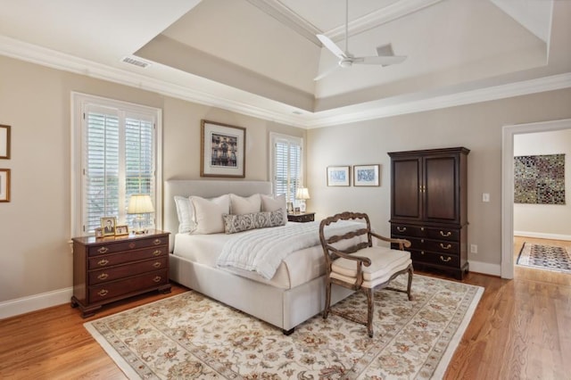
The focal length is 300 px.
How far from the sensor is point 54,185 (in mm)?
3396

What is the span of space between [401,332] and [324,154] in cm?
431

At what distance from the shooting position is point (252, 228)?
13.9ft

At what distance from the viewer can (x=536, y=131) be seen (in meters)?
4.20

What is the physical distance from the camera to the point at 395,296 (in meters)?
3.70

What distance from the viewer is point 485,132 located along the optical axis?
15.2 ft

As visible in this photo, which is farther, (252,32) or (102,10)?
(252,32)

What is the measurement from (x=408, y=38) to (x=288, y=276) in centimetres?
367

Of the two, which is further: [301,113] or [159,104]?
[301,113]

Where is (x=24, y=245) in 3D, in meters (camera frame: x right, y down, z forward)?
(-2.81, 0.60, 3.22)

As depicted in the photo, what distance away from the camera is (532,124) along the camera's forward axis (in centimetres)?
423

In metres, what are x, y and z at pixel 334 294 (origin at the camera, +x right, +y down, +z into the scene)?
(0.54, 1.16, 3.31)

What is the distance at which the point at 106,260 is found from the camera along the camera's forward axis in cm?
327

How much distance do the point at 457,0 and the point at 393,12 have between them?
0.74 m

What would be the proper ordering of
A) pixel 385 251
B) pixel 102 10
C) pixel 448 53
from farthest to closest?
pixel 448 53 > pixel 385 251 > pixel 102 10

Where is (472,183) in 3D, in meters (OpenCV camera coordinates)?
(2.98, -0.11, 4.78)

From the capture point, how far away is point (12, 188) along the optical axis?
3.14 metres

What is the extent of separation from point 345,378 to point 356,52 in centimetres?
437

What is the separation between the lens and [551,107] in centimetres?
413

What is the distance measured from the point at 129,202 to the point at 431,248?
4376 millimetres

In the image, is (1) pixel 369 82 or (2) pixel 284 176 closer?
(1) pixel 369 82

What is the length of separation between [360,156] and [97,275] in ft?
15.7

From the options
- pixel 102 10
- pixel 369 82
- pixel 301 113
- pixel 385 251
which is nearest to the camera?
pixel 102 10
